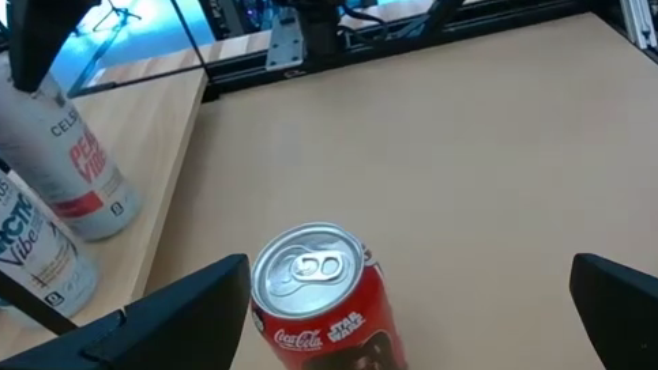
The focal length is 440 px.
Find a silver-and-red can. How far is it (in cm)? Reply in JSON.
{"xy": [322, 314], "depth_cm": 19.3}
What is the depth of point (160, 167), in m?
0.440
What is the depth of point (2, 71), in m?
0.281
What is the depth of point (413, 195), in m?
0.420
